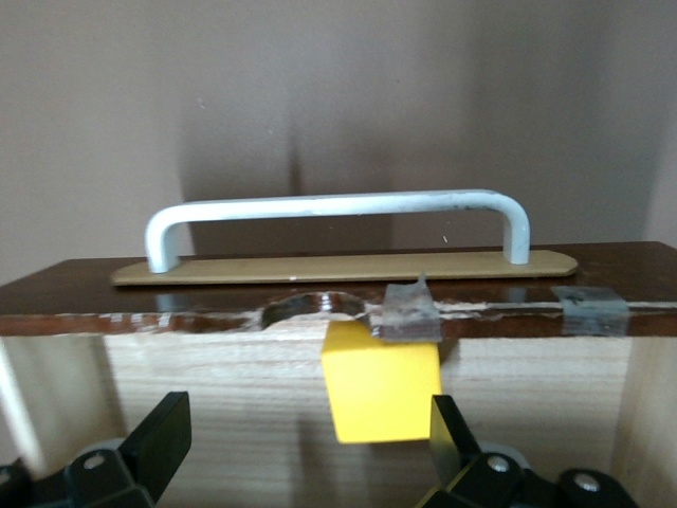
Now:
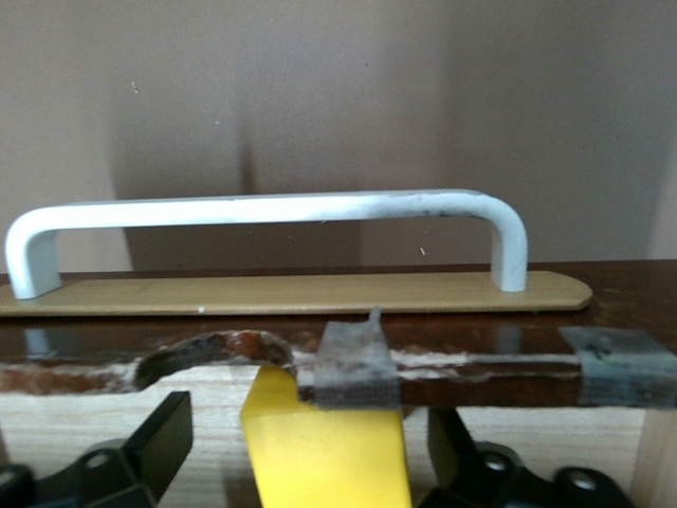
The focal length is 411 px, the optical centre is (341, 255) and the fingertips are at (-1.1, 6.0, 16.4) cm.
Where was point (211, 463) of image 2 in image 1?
[279, 407]
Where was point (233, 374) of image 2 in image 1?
[300, 334]
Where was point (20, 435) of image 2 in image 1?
[130, 385]
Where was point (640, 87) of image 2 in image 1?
[634, 94]
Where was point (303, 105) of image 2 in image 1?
[343, 116]
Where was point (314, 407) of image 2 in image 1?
[377, 344]
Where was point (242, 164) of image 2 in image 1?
[291, 166]
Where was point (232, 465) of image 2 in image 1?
[295, 409]
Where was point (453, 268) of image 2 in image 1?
[474, 248]
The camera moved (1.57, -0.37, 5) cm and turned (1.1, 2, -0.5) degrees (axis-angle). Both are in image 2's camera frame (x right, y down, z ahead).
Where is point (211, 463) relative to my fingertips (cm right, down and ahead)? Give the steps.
In image 1: (279, 407)
Lens distortion: small
Corrected for the turn = (279, 407) rotated by (-1.1, -2, 0.5) degrees = (262, 416)
Disparity in x = 262 - 211 = 51 px
Pixels from centre = 262 - 341 = -79 px
Depth = (focal length * move right - pixels from centre * move ahead) / disparity = (411 * 1.57 - (-79) * 5) / 51 = (645.27 - (-395)) / 51 = 1040.27 / 51 = 20.4 cm
Right of the camera = (x - centre x) * depth / focal length = (211 - 341) * 20.4 / 411 = -6.5 cm
Down from the camera = (y - centre y) * depth / focal length = (463 - 255) * 20.4 / 411 = 10.3 cm
Offset = (right, down, depth) - fingertips = (-6.5, 10.3, 20.4) - (-1.1, 6.0, 16.4) = (-5.4, 4.3, 4.0) cm
Would the fingertips close on that exact spot? no
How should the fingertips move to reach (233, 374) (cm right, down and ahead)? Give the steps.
In image 1: (300, 334)
Lens distortion: small
Corrected for the turn = (300, 334) rotated by (-1.1, -2, 0.5) degrees = (285, 342)
Disparity in x = 285 - 233 = 52 px
Pixels from centre = 285 - 341 = -56 px
Depth = (focal length * move right - pixels from centre * move ahead) / disparity = (411 * 1.57 - (-56) * 5) / 52 = (645.27 - (-280)) / 52 = 925.27 / 52 = 17.8 cm
Right of the camera = (x - centre x) * depth / focal length = (233 - 341) * 17.8 / 411 = -4.7 cm
Down from the camera = (y - centre y) * depth / focal length = (374 - 255) * 17.8 / 411 = 5.2 cm
Offset = (right, down, depth) - fingertips = (-4.7, 5.2, 17.8) - (-1.1, 6.0, 16.4) = (-3.6, -0.8, 1.4) cm
Would the fingertips close on that exact spot? no
